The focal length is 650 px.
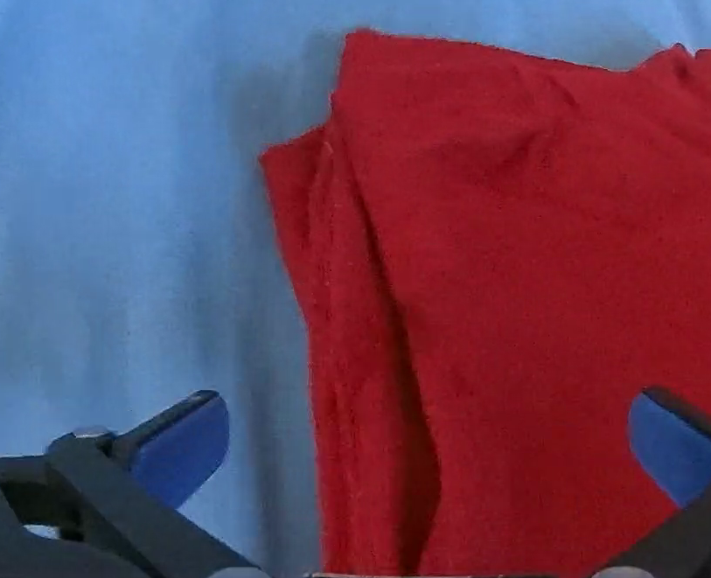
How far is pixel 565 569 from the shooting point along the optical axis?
0.572 ft

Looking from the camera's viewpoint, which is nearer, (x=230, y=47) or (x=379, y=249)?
(x=379, y=249)

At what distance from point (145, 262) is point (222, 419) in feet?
0.264

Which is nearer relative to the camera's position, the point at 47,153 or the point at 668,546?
the point at 668,546

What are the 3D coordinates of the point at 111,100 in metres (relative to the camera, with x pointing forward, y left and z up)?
(0.218, 0.090, 0.067)

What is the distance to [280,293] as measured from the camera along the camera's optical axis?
0.206m

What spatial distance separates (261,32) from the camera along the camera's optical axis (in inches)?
9.65

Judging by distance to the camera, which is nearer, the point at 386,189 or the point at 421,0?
the point at 386,189

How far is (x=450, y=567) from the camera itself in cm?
16.8

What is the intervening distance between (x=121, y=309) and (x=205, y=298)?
0.088 feet

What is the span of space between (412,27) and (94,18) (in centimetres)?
13.5

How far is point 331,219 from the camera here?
0.688ft

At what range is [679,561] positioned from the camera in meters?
0.062

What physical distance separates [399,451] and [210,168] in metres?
0.113

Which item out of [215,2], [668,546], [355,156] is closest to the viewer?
[668,546]

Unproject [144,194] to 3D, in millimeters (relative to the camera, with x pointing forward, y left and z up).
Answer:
(207, 71, 30)

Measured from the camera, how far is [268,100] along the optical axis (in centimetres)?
23.3

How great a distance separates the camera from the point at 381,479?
17.6cm

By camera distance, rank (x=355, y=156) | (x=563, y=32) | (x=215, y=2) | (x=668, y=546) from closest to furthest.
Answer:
(x=668, y=546) < (x=355, y=156) < (x=215, y=2) < (x=563, y=32)

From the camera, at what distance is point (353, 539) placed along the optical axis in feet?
0.564

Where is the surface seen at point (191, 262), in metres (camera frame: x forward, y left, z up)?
(0.202, 0.052, 0.008)

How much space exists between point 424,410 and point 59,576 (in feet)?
0.439

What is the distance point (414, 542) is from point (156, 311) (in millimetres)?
102
